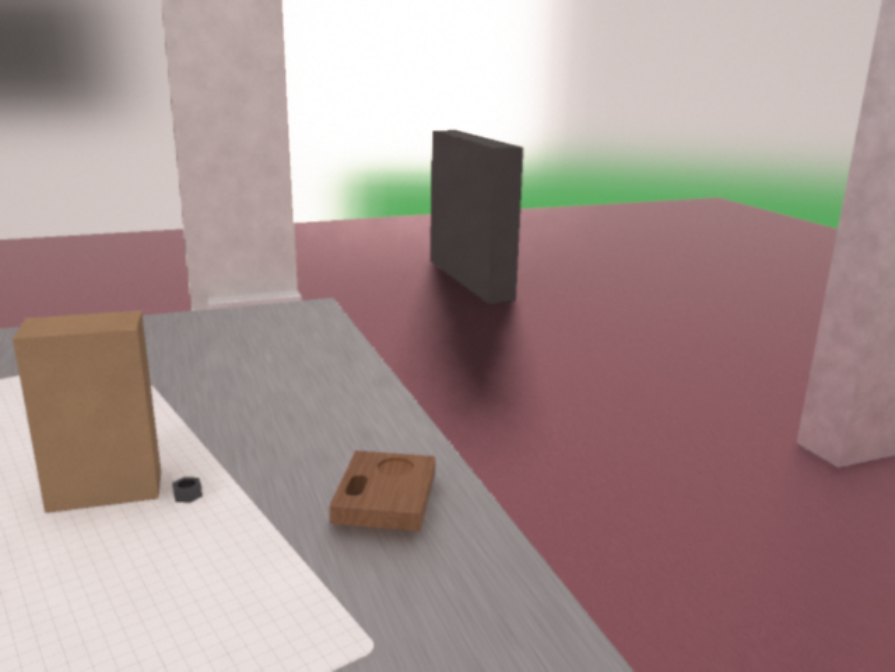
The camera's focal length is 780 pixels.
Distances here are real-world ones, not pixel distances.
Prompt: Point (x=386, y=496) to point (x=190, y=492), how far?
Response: 188 mm

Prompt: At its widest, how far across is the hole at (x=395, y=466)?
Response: 37 mm

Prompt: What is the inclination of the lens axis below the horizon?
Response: 20 deg

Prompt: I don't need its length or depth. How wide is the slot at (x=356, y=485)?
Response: 17 mm

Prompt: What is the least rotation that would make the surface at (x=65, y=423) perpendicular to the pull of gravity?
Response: 90 deg

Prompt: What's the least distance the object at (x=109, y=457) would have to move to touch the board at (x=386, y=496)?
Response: 173 mm

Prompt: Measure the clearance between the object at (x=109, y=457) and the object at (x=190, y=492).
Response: 13 mm

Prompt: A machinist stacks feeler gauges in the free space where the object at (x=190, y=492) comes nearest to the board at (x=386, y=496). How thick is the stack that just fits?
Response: 133 mm

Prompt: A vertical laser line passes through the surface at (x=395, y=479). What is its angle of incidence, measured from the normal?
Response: 7 deg

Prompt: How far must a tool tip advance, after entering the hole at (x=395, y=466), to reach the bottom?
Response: 4 mm

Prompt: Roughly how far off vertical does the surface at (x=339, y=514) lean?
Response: 1 deg

